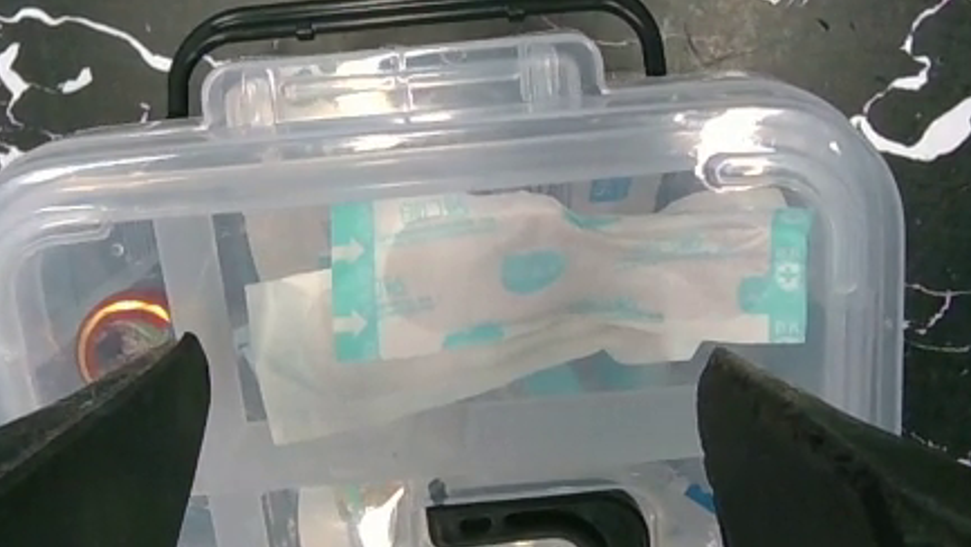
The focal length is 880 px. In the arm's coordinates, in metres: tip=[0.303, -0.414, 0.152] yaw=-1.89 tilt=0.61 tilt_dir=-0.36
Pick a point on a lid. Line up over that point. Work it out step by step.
Lid: at (458, 267)
Going straight down, the gripper lands at: (447, 332)
Offset right in the picture: about 0.002 m
Offset up in the picture: about 0.012 m
Picture right, in the arm's axes = (cos(yaw), sin(yaw)) = (cos(-1.89), sin(-1.89)) = (-0.314, -0.949)
Picture up, in the arm's axes = (-sin(yaw), cos(yaw)) = (0.949, -0.314)
Move = offset right * picture right + offset up * picture up = 0.002 * (-0.314, -0.949) + 0.012 * (0.949, -0.314) = (0.011, -0.006) m
Target = tip + move = (0.303, -0.414) + (0.011, -0.006) = (0.314, -0.420) m
Distance to move = sqrt(0.011^2 + (-0.006)^2) = 0.013 m
Lined up to begin with (within 0.02 m)? 0.013 < 0.02, so yes
